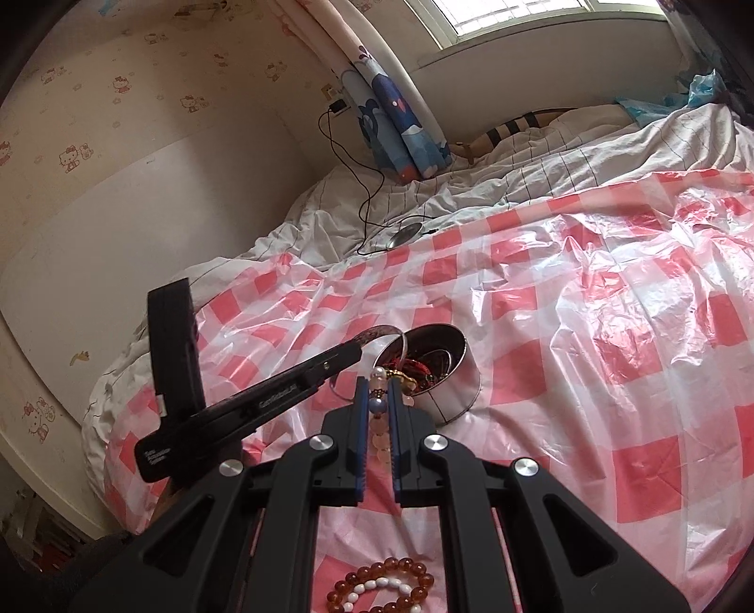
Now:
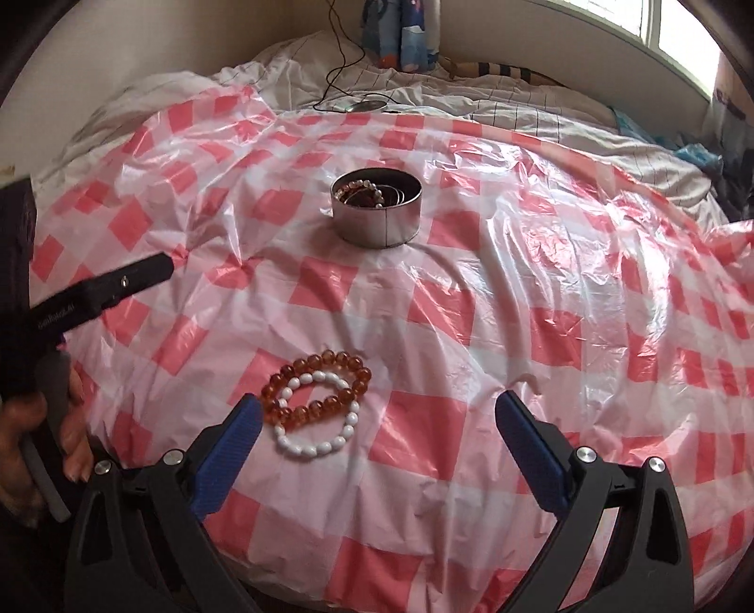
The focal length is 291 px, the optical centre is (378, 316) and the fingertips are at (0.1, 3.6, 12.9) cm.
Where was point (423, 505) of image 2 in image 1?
out of view
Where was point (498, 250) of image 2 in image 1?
[570, 382]
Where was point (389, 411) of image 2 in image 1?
out of view
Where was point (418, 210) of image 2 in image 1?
[473, 364]
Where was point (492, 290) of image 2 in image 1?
[568, 443]
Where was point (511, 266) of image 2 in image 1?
[586, 400]
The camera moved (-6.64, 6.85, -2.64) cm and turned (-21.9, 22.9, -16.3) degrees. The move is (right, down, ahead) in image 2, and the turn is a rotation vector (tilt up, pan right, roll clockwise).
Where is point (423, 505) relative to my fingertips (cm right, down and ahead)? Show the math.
In image 1: out of view, so can't triangulate
Estimated depth ≈ 15.1 cm
Right of the camera ≈ 2.8 cm
Down from the camera ≈ 11.7 cm
Offset = (right, down, depth) − fingertips = (2.8, 11.7, 15.1) − (0.1, 3.6, 12.9) = (2.7, 8.1, 2.2) cm
Between the fingers? no
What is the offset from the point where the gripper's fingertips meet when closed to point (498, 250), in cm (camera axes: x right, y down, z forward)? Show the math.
In image 1: (570, 382)
Lens distortion: too large to triangulate
Estimated depth ≈ 26.5 cm
Right of the camera ≈ 11.9 cm
Down from the camera ≈ -6.5 cm
Offset = (right, down, depth) − fingertips = (11.9, -6.5, 26.5) − (0.1, 3.6, 12.9) = (11.8, -10.1, 13.6) cm
Between the fingers? no
